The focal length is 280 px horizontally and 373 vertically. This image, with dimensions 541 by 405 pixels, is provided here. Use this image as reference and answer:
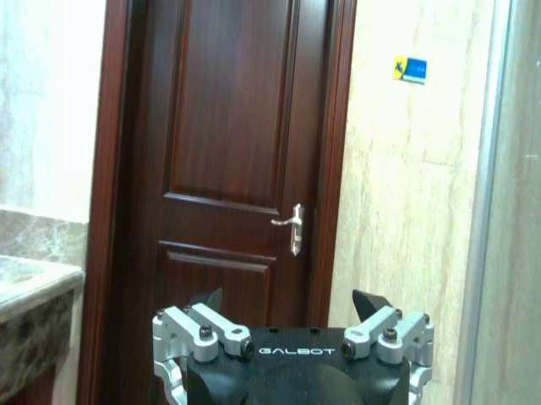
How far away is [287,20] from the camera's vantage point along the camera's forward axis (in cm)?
102.5

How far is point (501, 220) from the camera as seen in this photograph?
3.019 ft

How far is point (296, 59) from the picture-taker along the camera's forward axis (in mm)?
1028

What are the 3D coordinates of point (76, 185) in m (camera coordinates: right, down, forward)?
(-0.649, -0.054, 0.901)

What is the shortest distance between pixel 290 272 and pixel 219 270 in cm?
26.2

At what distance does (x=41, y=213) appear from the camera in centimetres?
88.4

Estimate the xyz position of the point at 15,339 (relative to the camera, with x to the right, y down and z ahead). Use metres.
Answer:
(-0.638, 0.244, 0.682)

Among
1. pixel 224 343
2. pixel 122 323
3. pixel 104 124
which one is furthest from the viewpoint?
pixel 122 323

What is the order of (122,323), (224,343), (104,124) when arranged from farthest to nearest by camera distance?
(122,323)
(104,124)
(224,343)

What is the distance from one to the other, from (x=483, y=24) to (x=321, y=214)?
0.764 m

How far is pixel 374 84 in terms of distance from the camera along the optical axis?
0.957m

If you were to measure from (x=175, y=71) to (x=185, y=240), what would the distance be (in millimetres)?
463

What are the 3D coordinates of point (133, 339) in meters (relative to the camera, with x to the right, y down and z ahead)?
(-0.518, 0.362, 1.008)

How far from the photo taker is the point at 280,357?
5.45 inches

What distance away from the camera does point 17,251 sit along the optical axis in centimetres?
87.2

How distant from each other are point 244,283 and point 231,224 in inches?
6.65

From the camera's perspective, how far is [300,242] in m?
1.023

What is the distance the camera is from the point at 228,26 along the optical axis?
101.6 cm

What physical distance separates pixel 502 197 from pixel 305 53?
0.769m

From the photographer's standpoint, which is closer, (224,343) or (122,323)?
(224,343)

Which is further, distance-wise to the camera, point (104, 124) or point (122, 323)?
point (122, 323)

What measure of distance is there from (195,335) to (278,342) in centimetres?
4.3
